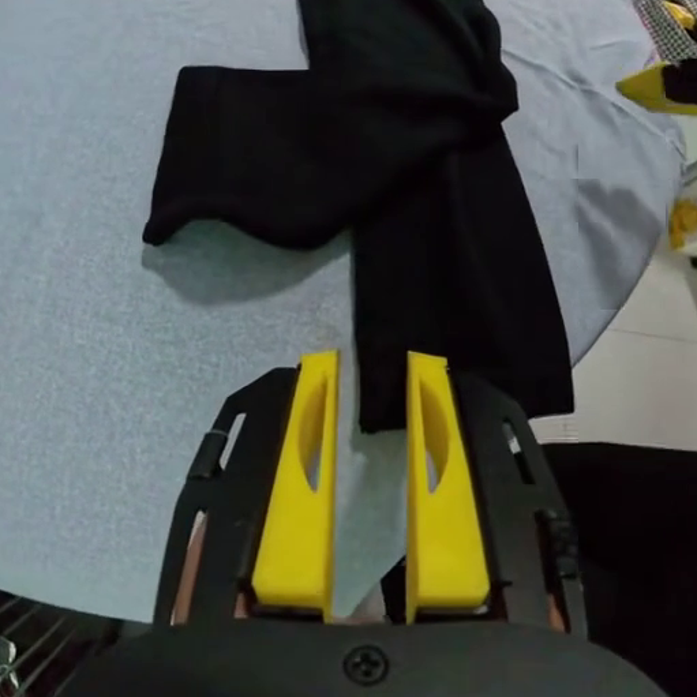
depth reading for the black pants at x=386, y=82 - 10.8 inches.
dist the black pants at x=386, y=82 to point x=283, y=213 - 6.0 inches.
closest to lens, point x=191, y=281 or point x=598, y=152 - Point x=191, y=281.
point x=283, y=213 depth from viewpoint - 9.6 inches.
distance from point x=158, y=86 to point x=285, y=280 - 8.2 inches.
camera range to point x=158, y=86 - 10.0 inches.
